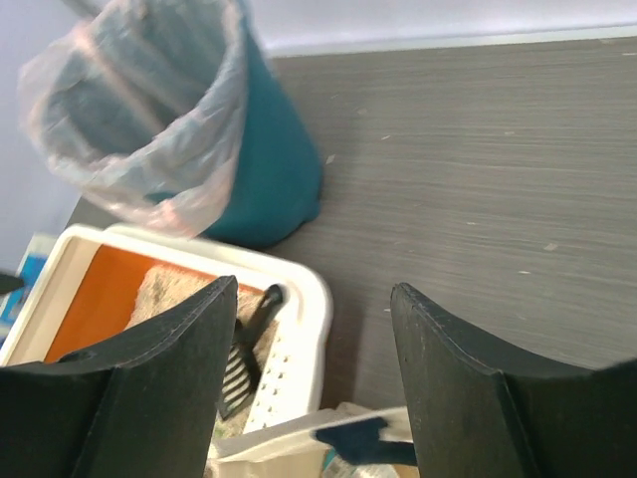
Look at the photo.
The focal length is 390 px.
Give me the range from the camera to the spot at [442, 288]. That's 458 millimetres.
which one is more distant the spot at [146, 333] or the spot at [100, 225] That would be the spot at [100, 225].
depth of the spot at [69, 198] It's about 820 millimetres away.
